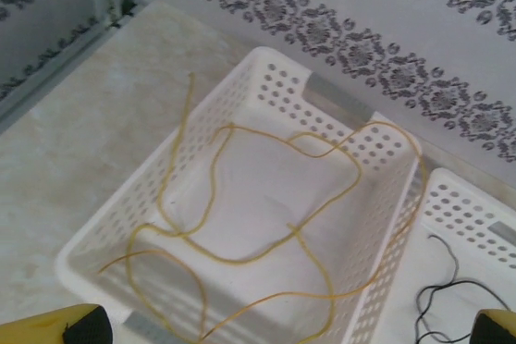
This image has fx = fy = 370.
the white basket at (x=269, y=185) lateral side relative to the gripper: left
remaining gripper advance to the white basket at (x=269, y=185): 30 cm
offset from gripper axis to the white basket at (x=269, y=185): left 2 cm, down 10 cm
